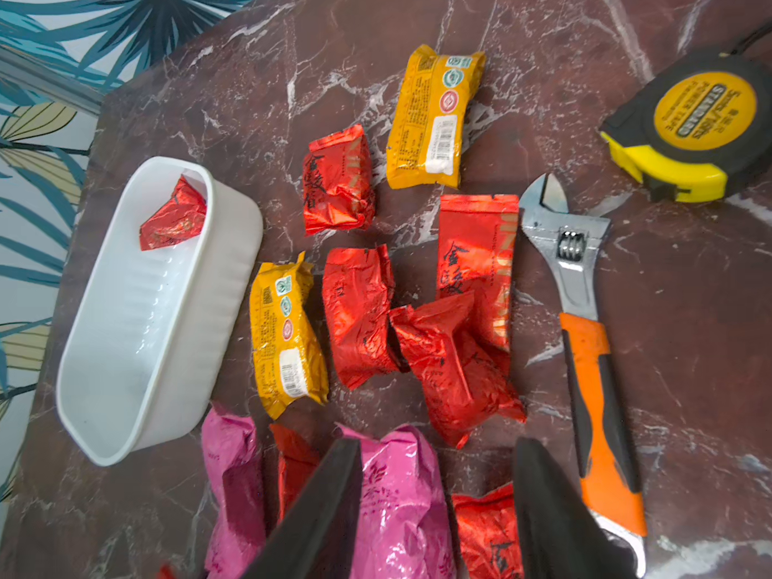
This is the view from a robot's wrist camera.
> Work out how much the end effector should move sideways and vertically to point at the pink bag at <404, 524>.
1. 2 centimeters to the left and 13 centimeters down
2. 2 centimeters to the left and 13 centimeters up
1. 2 centimeters to the left and 13 centimeters down
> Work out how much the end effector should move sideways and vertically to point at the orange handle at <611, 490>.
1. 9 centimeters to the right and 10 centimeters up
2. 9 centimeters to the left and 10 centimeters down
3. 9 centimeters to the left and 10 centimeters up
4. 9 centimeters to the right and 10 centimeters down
4. 9 centimeters to the right and 10 centimeters down
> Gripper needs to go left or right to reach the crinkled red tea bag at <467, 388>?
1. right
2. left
1. right
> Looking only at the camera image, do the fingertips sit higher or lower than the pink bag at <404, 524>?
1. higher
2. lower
1. higher
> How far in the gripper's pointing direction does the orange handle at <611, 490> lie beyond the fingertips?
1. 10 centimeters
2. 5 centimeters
2. 5 centimeters
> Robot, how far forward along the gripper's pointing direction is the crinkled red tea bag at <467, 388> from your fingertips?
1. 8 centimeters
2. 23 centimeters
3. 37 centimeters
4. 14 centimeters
1. 8 centimeters
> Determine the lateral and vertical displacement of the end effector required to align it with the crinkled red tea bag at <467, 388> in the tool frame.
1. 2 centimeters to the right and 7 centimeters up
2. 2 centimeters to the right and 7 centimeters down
2. 2 centimeters to the right and 7 centimeters down
